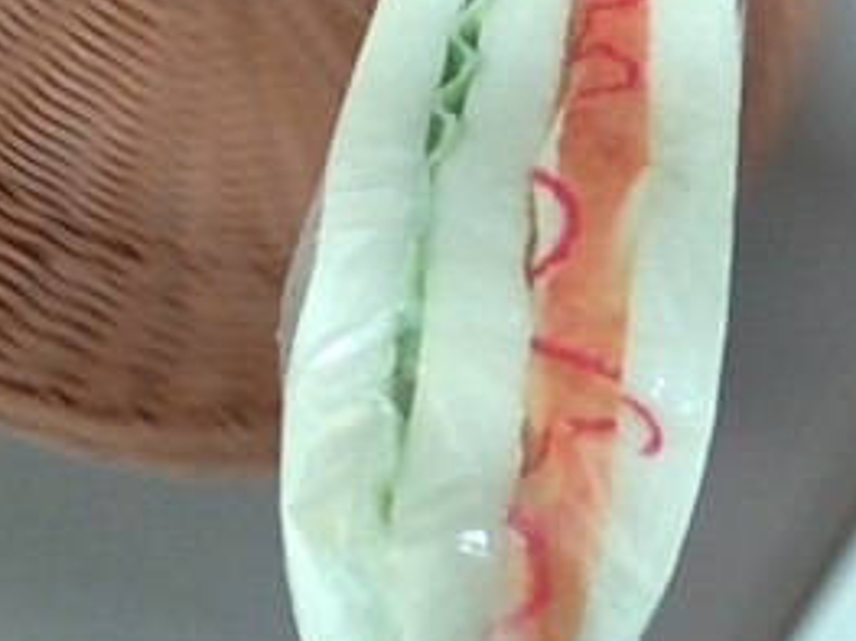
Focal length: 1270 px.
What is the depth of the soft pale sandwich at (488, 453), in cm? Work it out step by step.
True size ≈ 4.7 cm
Opposite edges: (281, 440), (703, 468)
Size in the image = √((703 − 281)² + (468 − 440)²) = 423 px
Depth = focal length × true size / size in the image = 1270 × 4.7 / 423 = 14.1 cm
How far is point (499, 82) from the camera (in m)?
0.16
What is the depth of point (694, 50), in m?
0.16
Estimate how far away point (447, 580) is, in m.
0.13
